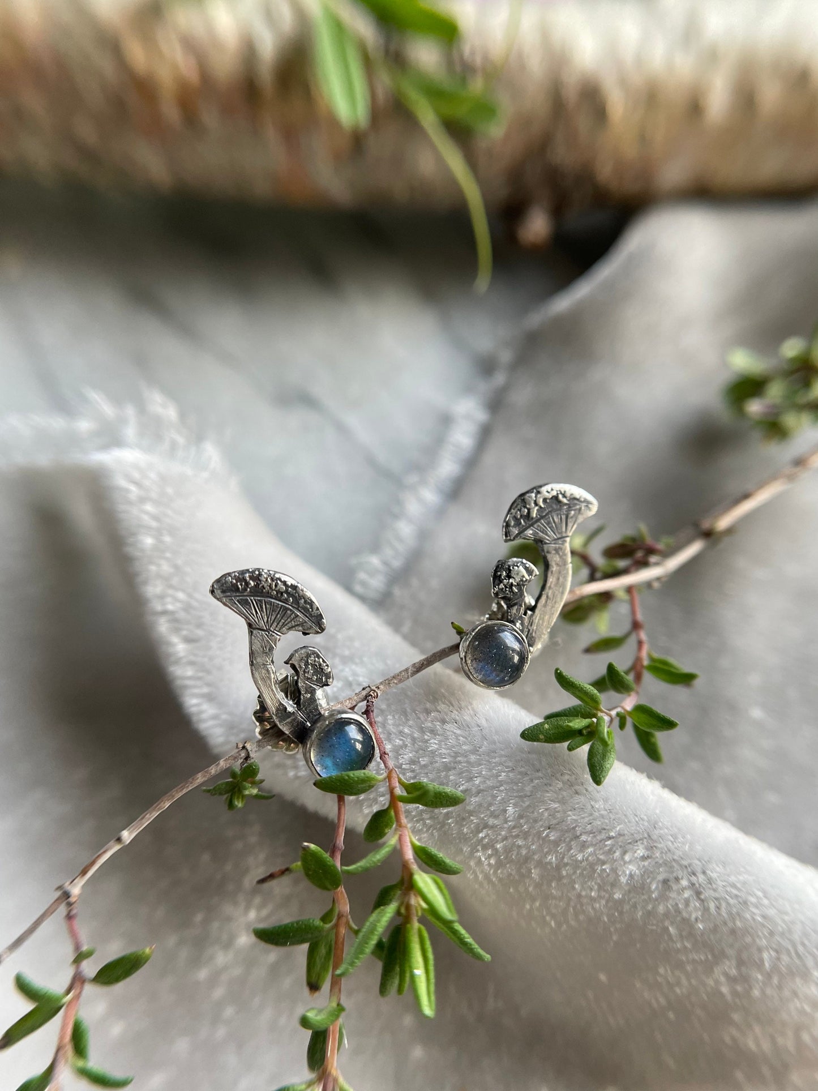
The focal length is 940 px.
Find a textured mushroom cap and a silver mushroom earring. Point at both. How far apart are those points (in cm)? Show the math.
Textured mushroom cap: pixel (269, 601), depth: about 6.6 cm
Silver mushroom earring: pixel (302, 677), depth: about 6.9 cm
Gap in the image plane: about 0.6 cm
Depth gap = 6.9 - 6.6 = 0.3 cm
Distance = sqrt(gap in the image plane^2 + depth gap^2) = sqrt(0.6^2 + 0.3^2) = 0.7 cm
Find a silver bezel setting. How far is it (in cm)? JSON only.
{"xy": [329, 720], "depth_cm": 6.7}
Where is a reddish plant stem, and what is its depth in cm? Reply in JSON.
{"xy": [393, 795], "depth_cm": 6.1}
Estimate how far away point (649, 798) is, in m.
0.072
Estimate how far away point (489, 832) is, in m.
0.072
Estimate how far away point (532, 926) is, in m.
0.072
